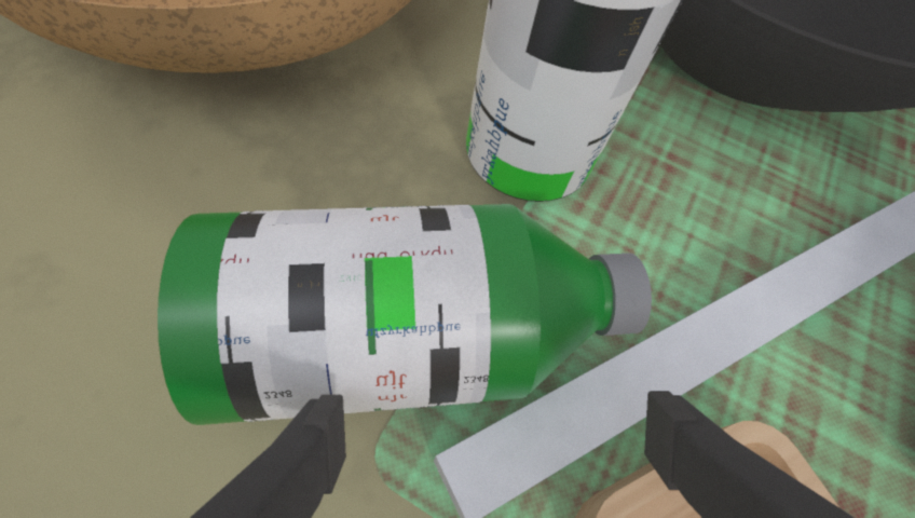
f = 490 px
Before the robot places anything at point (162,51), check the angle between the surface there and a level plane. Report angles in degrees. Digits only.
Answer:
74
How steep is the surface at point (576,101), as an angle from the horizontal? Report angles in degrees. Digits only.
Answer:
90
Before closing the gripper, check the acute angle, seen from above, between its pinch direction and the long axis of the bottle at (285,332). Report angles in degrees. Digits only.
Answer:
5
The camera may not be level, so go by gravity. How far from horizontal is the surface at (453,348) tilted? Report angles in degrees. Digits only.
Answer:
47
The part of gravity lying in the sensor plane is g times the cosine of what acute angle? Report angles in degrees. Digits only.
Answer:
61
